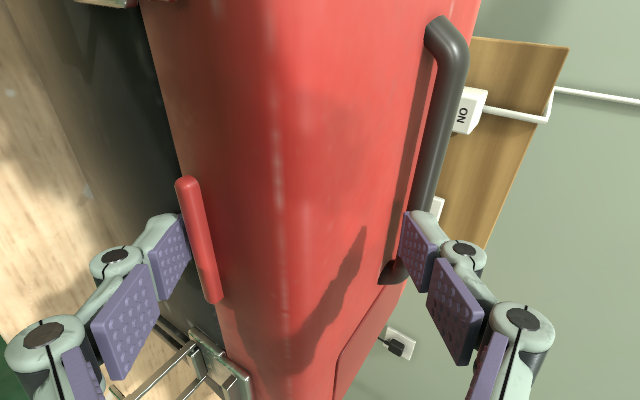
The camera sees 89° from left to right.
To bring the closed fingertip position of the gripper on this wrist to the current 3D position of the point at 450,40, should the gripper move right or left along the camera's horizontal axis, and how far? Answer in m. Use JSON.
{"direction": "right", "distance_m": 0.065}

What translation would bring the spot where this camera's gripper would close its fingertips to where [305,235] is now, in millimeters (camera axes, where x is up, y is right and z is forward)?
(5, 5, -24)

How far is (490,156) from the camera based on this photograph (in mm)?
395

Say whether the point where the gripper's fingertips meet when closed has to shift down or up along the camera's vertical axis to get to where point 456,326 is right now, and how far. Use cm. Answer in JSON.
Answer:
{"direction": "down", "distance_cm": 2.0}

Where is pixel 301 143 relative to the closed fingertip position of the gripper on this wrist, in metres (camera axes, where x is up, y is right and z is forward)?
(0.034, 0.005, -0.045)

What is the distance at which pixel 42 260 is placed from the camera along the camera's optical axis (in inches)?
8.29

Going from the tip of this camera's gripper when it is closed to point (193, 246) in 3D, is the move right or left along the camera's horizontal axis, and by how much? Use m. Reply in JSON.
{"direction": "left", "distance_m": 0.043}

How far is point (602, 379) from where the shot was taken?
2.104ft

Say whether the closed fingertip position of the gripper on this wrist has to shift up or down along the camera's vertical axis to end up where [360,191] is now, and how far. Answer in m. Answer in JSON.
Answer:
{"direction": "up", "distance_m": 0.022}

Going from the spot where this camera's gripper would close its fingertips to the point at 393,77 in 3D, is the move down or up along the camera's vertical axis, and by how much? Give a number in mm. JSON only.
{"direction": "up", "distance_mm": 66}

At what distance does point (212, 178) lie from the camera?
0.381 feet

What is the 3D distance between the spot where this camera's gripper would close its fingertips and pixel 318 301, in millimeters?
29

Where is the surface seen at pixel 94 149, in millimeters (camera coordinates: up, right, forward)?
(27, -120, 174)

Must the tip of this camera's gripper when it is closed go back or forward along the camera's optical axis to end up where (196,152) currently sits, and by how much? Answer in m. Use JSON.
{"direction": "back", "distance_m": 0.025}

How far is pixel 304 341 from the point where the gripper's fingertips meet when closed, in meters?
0.05

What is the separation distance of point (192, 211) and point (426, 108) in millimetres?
135

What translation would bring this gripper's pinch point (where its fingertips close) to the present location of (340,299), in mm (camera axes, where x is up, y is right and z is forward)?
(-34, 21, 31)

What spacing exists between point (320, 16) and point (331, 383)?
218 millimetres

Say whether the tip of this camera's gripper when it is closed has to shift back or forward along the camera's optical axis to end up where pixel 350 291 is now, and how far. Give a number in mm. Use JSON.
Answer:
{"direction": "forward", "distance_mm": 42}
